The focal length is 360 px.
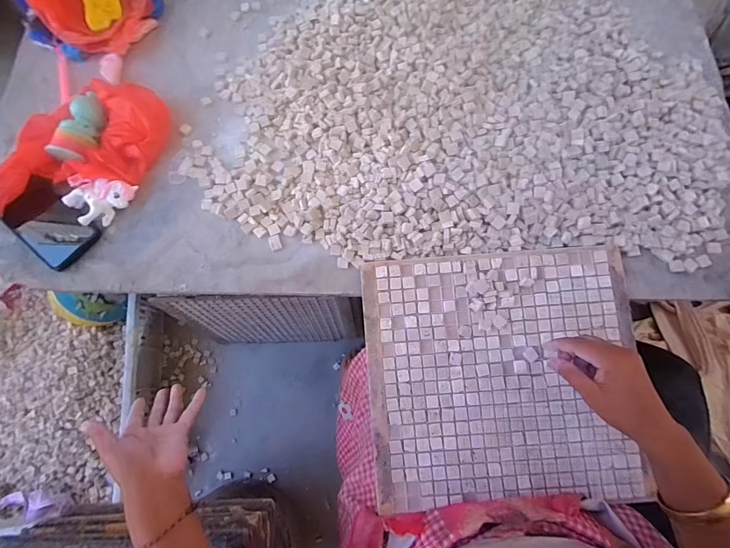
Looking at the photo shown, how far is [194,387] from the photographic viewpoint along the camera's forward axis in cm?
96.5

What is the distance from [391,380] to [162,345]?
2.557 feet

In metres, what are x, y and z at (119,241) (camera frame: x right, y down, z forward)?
(-0.366, -0.049, 0.539)

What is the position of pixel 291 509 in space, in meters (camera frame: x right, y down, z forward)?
(-0.172, 0.548, 0.842)

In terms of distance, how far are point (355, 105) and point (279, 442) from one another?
0.79m

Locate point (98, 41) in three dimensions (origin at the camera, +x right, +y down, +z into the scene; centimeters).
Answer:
(-45.0, -39.2, 61.1)

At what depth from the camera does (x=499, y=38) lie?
1.901 ft

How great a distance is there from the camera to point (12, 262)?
20.88 inches

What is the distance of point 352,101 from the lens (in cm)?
54.7

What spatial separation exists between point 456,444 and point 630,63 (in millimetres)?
640

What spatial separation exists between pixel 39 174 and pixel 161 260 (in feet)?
0.78

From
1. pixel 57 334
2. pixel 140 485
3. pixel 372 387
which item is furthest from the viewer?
pixel 57 334

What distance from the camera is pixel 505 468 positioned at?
1.467 feet

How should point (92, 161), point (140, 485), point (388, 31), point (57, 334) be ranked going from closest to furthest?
point (140, 485) < point (92, 161) < point (388, 31) < point (57, 334)

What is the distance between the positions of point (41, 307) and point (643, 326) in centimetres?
157.3

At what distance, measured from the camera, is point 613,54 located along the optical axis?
576 millimetres

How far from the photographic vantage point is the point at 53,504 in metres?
0.78

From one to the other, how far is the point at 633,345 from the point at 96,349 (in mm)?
1081

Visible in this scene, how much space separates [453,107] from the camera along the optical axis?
1.722ft

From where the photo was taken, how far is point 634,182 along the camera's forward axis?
50.1cm

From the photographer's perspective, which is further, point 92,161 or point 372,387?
point 92,161

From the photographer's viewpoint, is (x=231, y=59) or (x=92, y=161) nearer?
(x=92, y=161)

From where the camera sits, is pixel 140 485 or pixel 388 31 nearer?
pixel 140 485
